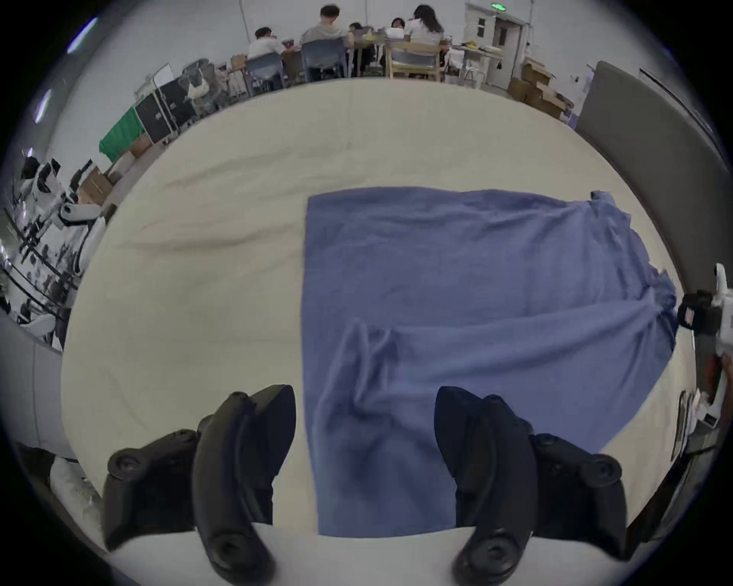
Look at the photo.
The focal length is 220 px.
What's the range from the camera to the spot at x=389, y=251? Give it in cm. 20.0 centimetres
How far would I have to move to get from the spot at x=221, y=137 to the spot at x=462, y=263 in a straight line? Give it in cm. 67.2 centimetres
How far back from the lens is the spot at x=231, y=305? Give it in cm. 18.6 centimetres
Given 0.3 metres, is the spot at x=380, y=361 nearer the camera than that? yep
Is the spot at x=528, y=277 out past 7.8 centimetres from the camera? yep
